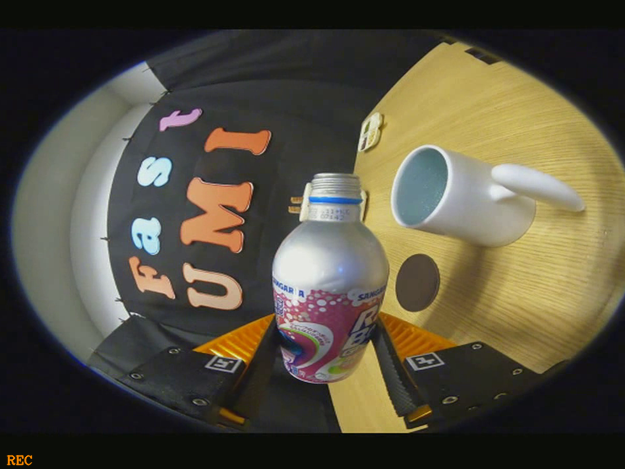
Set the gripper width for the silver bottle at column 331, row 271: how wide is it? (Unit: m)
0.059
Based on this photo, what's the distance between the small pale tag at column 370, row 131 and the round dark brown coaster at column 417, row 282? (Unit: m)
0.428
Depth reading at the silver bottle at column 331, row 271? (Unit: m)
0.094
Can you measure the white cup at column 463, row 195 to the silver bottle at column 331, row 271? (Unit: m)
0.094
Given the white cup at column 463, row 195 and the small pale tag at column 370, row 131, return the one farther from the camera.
small pale tag
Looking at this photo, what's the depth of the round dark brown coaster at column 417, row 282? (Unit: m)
0.262
